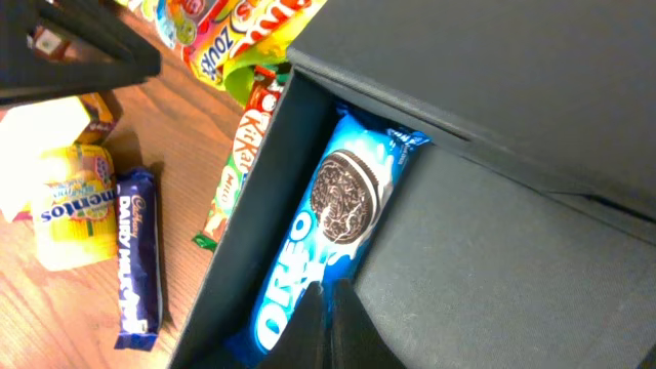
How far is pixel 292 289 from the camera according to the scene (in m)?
0.188

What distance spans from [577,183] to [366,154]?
0.290 feet

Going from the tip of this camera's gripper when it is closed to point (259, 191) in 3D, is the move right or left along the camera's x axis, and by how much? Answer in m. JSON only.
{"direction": "left", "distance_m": 0.032}

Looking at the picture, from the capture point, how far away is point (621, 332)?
160 mm

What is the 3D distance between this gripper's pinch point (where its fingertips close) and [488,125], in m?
0.082

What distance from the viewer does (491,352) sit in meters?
0.182

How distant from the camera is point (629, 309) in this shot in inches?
6.25

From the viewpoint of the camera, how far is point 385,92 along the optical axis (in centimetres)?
12.7

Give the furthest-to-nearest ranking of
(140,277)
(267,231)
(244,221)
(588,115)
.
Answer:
(140,277) → (267,231) → (244,221) → (588,115)

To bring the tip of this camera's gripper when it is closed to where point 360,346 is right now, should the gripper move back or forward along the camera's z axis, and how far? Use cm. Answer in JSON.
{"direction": "back", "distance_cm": 3.3}

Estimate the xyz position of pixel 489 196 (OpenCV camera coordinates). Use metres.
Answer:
(0.090, 0.007, 0.182)

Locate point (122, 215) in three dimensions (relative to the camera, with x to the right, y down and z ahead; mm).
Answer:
(-160, 26, 261)

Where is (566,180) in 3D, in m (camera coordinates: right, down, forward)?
(0.078, -0.001, 0.106)

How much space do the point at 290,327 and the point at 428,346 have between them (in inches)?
6.24

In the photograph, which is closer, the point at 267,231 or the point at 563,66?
the point at 563,66

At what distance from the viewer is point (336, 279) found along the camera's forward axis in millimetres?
186

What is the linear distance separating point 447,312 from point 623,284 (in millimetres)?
84

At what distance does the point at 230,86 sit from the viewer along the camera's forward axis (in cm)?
21.8

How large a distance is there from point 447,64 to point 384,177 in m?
0.063

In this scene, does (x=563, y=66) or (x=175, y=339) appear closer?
(x=563, y=66)

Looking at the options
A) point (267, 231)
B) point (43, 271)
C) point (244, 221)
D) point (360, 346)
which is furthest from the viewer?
point (43, 271)

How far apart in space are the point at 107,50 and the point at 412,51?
15.7cm

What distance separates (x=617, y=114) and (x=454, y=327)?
134 millimetres

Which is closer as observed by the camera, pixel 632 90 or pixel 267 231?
pixel 632 90

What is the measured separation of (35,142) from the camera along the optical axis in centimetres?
29.4

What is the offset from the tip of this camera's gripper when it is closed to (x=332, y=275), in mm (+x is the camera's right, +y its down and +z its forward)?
(4, 16, 90)

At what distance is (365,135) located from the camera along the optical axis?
168 mm
